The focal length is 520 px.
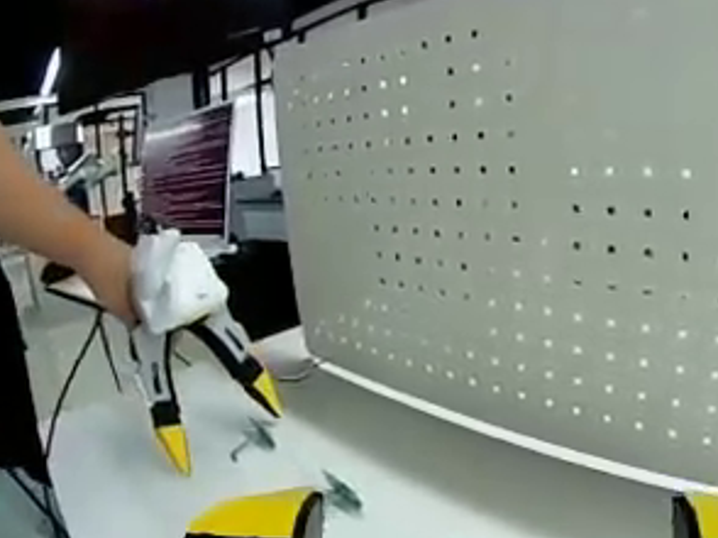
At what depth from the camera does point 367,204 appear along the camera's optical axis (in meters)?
0.483

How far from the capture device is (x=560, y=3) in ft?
0.947

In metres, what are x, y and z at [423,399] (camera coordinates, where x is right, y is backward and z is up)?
(0.060, -0.493, -0.128)

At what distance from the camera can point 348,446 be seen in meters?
0.452

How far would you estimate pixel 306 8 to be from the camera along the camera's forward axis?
4691 millimetres

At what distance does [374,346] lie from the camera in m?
0.532

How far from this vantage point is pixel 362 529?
33.9 centimetres

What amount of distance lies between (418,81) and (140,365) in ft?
1.107

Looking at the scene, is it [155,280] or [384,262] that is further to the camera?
[384,262]

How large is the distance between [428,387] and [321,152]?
0.842 feet

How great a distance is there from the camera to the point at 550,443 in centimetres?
38.5

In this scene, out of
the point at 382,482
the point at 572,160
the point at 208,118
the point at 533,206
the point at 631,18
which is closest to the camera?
the point at 631,18

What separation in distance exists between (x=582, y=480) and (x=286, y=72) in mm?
496

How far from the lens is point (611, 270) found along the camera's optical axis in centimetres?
30.9

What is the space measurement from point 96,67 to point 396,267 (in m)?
0.768

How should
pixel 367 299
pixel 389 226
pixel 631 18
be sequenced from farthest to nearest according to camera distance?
pixel 367 299, pixel 389 226, pixel 631 18

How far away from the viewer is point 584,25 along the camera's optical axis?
0.280 m

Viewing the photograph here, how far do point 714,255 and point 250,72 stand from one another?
6.052 m

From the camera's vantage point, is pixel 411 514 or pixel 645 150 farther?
pixel 411 514

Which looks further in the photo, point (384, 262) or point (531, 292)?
point (384, 262)

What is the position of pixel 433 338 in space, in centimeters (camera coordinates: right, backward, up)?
(6.6, -45.8, -6.3)

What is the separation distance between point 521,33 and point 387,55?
0.450 feet

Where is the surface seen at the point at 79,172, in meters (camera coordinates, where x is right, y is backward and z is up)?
(-2.469, -3.956, 0.781)
